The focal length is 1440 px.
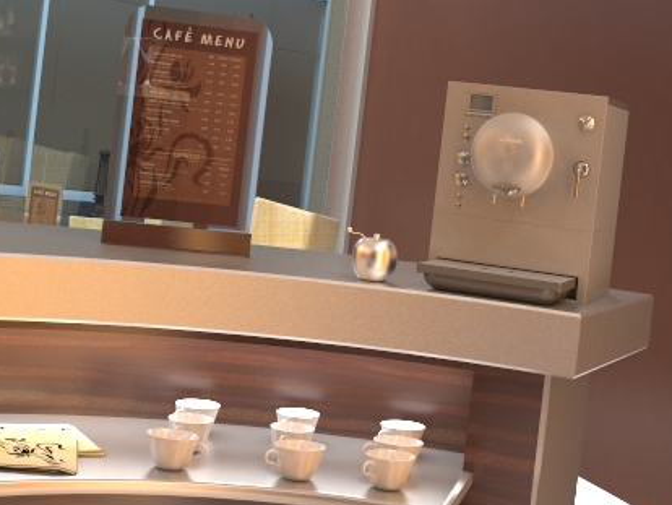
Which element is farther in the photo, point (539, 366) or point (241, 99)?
point (241, 99)

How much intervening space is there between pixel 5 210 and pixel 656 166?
3332mm

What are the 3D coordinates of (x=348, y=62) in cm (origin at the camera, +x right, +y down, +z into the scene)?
(7, -103, 776)

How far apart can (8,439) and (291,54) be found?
222 inches

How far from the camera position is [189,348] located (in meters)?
2.45

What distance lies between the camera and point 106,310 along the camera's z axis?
2.23 metres

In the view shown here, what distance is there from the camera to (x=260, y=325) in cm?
229

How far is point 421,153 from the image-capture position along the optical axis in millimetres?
7134

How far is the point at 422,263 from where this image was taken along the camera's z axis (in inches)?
90.7

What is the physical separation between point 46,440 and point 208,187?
1.83 feet

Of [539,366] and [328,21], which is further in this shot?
[328,21]

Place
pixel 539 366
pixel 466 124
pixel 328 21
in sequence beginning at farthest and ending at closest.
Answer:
1. pixel 328 21
2. pixel 466 124
3. pixel 539 366

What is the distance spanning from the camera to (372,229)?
24.8 ft

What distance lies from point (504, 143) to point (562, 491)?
639 mm

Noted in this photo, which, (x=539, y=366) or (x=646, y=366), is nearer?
(x=539, y=366)

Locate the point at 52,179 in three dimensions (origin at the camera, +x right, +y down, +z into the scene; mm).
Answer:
(-1406, -365, 7163)

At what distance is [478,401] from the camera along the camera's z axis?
232 cm

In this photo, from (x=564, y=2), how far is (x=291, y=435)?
414 centimetres

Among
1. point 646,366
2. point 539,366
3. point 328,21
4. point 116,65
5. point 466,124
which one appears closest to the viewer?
point 539,366

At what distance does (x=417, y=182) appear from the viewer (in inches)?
281

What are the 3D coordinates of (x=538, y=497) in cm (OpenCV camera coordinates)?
(32, 38, 231)

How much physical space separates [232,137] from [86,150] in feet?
15.9

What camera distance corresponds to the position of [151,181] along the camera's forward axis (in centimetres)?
249
